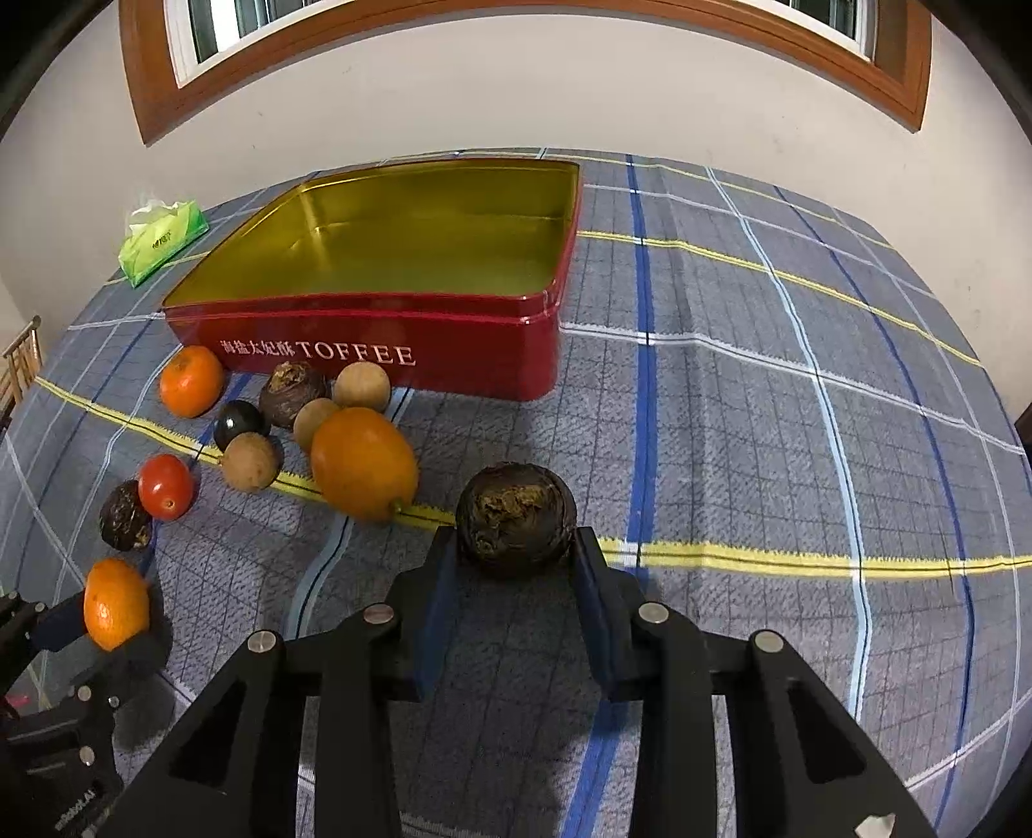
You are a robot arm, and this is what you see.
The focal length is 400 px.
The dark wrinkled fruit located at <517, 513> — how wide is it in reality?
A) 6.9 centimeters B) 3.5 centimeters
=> B) 3.5 centimeters
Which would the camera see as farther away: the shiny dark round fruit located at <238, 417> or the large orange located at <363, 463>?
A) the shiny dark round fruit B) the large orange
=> A) the shiny dark round fruit
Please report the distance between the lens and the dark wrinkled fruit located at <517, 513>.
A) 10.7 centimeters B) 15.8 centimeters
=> A) 10.7 centimeters
